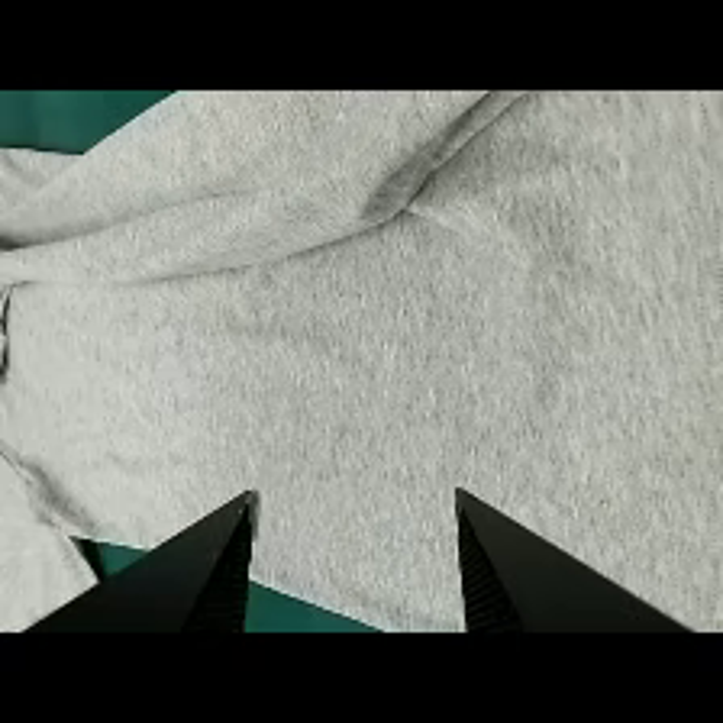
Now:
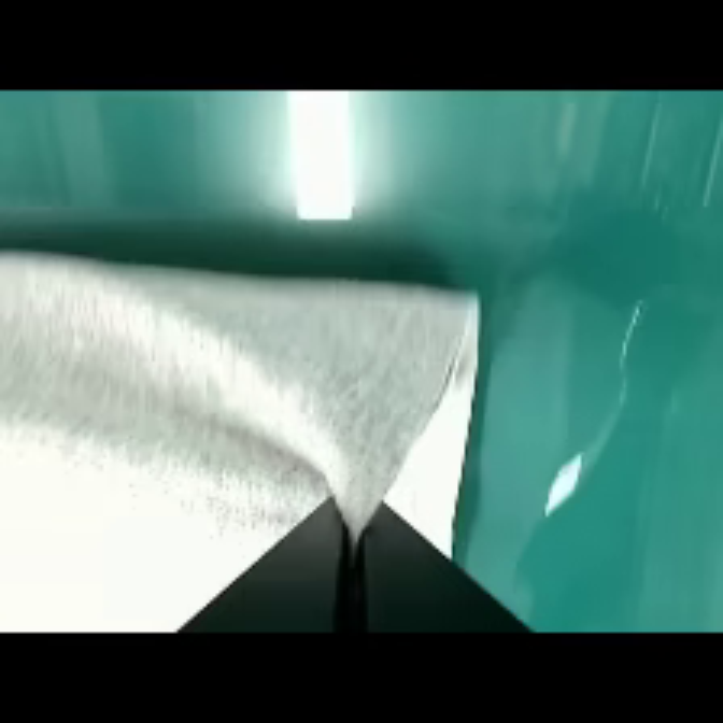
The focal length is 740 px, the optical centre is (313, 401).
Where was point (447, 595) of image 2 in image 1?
on the gripper
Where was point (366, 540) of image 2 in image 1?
on the gripper
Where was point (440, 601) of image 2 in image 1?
on the gripper
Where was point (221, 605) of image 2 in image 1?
on the gripper
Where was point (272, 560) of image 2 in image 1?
on the gripper
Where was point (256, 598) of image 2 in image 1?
on the gripper
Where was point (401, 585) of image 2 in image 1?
on the gripper
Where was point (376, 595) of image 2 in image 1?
on the gripper
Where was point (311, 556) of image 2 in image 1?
on the gripper
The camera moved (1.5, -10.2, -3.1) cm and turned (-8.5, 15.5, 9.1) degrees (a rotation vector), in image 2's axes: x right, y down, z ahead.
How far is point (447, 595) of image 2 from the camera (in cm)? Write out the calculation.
Match in image 1: it moves with the camera, so can't triangulate
Depth ≈ 11.3 cm
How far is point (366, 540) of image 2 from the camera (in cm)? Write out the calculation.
Match in image 1: it moves with the camera, so can't triangulate
Depth ≈ 13.8 cm
